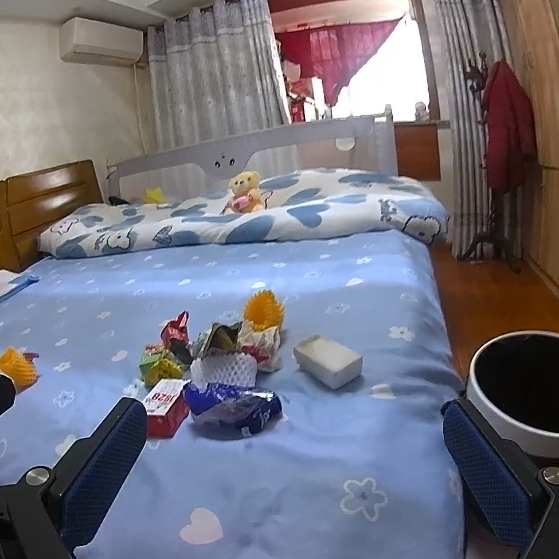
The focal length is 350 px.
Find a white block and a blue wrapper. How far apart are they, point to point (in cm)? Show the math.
White block: at (328, 360), depth ≈ 40.8 cm
Blue wrapper: at (232, 403), depth ≈ 34.6 cm
Gap across the image ≈ 10.9 cm
Depth gap = 40.8 - 34.6 = 6.2 cm
Straight-line distance = √(gap across the image² + depth gap²) = √(10.9² + 6.2²) = 12.5 cm
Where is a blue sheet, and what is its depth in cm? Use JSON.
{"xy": [286, 506], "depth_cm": 26.2}
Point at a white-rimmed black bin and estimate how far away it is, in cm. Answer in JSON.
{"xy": [544, 393], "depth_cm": 38.5}
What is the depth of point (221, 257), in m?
1.138
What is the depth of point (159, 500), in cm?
27.9
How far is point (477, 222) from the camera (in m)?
2.121
